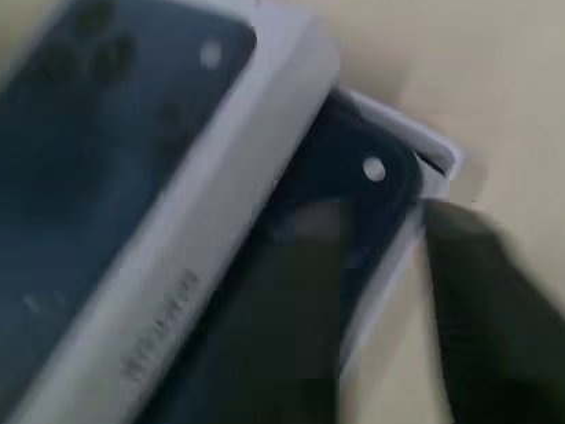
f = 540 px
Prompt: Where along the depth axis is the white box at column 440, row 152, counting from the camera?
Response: 6.6 in

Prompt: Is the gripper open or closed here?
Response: Can't tell, too blurry.

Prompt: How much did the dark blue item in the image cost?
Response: Can't tell from the photo.

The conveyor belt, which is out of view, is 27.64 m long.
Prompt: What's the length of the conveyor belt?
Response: 27.64 m

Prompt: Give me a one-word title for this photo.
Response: Packaging

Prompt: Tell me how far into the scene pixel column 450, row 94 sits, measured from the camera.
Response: 7.3 in

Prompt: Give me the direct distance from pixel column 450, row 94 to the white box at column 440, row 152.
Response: 1.2 in

